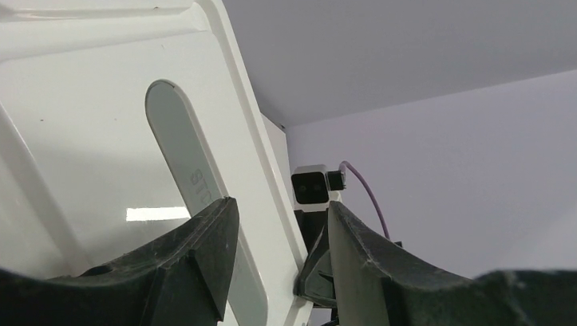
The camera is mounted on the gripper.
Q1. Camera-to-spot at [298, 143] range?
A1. The photo places the spot at [298, 143] at a depth of 105.4 centimetres.

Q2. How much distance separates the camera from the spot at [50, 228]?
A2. From where the picture was taken, the spot at [50, 228] is about 12.7 centimetres away.

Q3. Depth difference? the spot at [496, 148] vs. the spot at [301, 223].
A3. How much farther the spot at [496, 148] is than the spot at [301, 223] from the camera: 53.1 centimetres.

